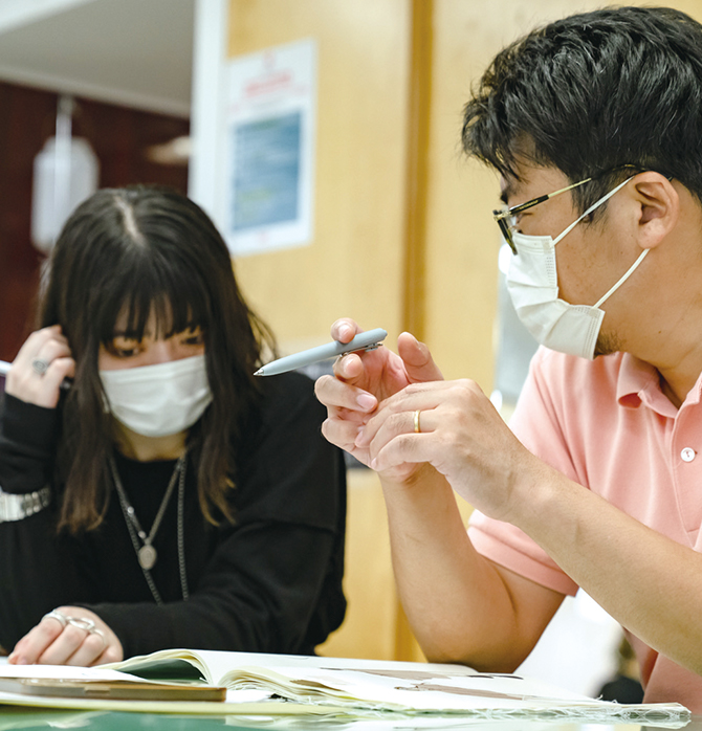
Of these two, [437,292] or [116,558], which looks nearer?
[116,558]

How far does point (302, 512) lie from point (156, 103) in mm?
2900

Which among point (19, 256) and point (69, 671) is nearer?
point (69, 671)

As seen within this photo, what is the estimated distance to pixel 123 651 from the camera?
3.61ft

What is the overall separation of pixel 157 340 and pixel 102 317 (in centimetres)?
9

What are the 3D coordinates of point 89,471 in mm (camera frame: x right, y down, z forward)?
(-384, 156, 1415)

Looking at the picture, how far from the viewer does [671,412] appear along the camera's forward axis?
3.63 feet

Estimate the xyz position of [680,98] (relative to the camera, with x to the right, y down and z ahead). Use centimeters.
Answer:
(36, -29, 104)

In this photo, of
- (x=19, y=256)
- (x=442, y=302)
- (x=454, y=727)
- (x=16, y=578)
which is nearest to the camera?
(x=454, y=727)

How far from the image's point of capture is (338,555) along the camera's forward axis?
1470 mm

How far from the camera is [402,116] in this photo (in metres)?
2.43

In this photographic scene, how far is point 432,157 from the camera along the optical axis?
2432 mm

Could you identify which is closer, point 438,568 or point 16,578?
point 438,568

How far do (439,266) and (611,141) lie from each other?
4.36ft

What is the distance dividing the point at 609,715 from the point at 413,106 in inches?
75.5

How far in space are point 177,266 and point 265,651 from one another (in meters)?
0.56

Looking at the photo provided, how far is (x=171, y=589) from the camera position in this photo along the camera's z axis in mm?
1443

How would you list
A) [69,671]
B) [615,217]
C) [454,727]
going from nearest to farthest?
1. [454,727]
2. [69,671]
3. [615,217]

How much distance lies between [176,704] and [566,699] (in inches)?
13.7

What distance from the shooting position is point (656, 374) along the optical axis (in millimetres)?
1154

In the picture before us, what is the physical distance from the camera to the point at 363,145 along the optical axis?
8.19ft

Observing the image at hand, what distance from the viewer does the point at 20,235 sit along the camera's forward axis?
12.2 feet

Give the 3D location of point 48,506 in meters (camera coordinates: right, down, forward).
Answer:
(-0.45, 0.21, 1.43)
